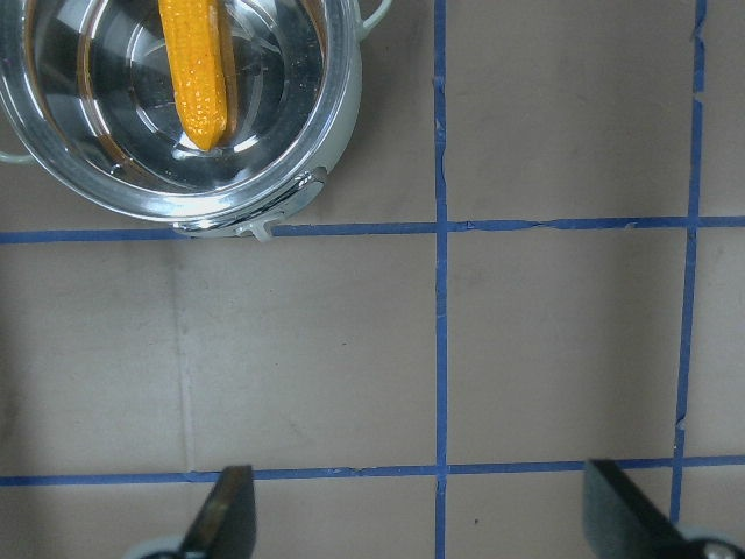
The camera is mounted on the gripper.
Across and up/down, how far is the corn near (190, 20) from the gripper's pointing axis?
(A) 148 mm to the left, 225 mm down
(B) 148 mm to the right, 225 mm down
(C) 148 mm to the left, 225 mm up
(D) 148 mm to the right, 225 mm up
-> (C)
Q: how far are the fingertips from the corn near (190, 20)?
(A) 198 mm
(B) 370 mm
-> (B)
